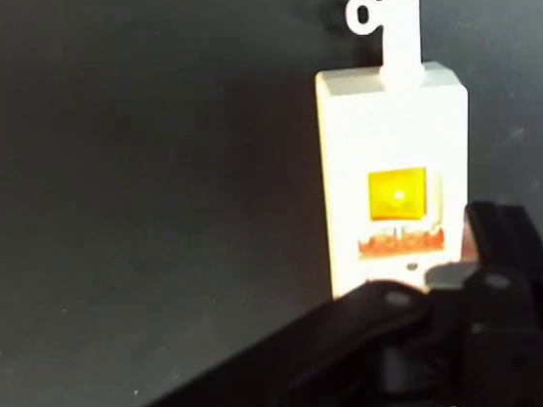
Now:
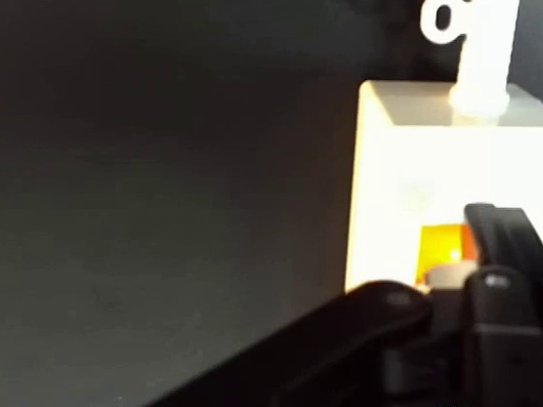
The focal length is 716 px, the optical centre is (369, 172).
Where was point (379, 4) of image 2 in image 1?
[321, 13]
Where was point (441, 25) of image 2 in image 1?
[363, 21]
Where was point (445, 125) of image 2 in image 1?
[375, 92]
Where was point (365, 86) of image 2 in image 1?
[318, 76]
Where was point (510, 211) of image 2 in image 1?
moved
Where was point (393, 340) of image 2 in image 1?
on the gripper
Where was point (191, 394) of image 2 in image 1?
on the gripper
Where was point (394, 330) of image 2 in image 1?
on the gripper
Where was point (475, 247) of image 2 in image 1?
moved
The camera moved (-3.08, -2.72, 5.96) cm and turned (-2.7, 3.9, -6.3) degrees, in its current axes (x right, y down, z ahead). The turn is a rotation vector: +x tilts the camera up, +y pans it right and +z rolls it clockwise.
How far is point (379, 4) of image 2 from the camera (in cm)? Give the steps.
Match in image 1: (321, 13)
Lens distortion: small
With the camera's turn undone = (321, 13) rotated by (2.7, -3.9, 6.3) degrees = (291, -31)
Disparity in x = 291 − 379 = -88 px
Pixels from centre = 291 − 369 = -78 px
Depth = (focal length × move right − pixels from centre × move ahead) / disparity = (716 × (-3.08) − (-78) × 5.96) / (-88) = (-2205.28 − (-464.88)) / (-88) = -1740.4 / (-88) = 19.8 cm
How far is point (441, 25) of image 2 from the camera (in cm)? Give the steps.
Match in image 1: (363, 21)
Lens distortion: small
With the camera's turn undone = (363, 21) rotated by (2.7, -3.9, 6.3) degrees = (333, -17)
Disparity in x = 333 − 441 = -108 px
Pixels from centre = 333 − 369 = -36 px
Depth = (focal length × move right − pixels from centre × move ahead) / disparity = (716 × (-3.08) − (-36) × 5.96) / (-108) = (-2205.28 − (-214.56)) / (-108) = -1990.72 / (-108) = 18.4 cm
